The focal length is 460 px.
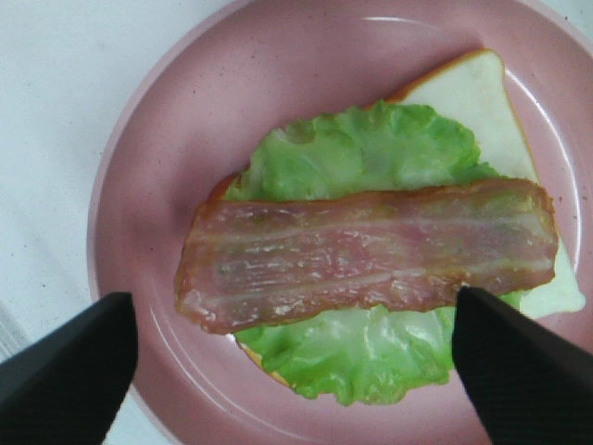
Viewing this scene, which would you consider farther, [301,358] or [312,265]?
[301,358]

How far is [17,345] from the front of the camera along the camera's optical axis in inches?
7.84

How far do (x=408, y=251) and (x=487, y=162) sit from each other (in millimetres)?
50

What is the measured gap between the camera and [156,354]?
18.1 cm

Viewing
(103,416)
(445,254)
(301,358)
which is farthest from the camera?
(301,358)

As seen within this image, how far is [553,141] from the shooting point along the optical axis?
0.184 meters

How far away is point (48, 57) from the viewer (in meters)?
0.182

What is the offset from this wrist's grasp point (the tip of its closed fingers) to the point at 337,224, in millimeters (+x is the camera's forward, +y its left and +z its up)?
(30, -14, 24)

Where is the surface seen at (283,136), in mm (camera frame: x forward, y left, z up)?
(162, 4, 23)

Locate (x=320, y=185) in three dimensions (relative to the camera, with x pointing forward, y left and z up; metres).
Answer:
(0.162, -0.009, 0.006)

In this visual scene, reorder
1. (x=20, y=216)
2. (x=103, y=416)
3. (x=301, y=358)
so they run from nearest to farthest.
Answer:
1. (x=103, y=416)
2. (x=301, y=358)
3. (x=20, y=216)

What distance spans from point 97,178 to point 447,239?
0.122 metres

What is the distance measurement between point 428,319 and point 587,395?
0.102 metres

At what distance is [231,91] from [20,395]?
12.9cm

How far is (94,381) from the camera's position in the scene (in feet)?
0.319

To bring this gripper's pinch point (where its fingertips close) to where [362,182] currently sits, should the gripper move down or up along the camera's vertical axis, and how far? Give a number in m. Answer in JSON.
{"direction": "up", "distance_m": 0.039}

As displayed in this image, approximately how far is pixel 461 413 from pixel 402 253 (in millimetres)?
98

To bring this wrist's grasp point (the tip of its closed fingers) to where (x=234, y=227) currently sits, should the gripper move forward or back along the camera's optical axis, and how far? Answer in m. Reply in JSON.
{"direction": "forward", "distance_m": 0.031}

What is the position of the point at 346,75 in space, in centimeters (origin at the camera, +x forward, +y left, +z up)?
(18.3, -2.1, 5.0)

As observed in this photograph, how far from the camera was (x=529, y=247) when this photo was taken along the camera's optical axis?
149 mm

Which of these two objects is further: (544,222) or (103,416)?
(544,222)

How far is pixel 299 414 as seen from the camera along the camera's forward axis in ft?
0.653

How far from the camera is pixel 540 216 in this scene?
150mm

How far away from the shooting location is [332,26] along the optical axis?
0.575ft

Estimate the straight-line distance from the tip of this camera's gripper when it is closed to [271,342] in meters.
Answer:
0.055

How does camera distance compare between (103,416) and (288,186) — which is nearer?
(103,416)

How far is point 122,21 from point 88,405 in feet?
0.473
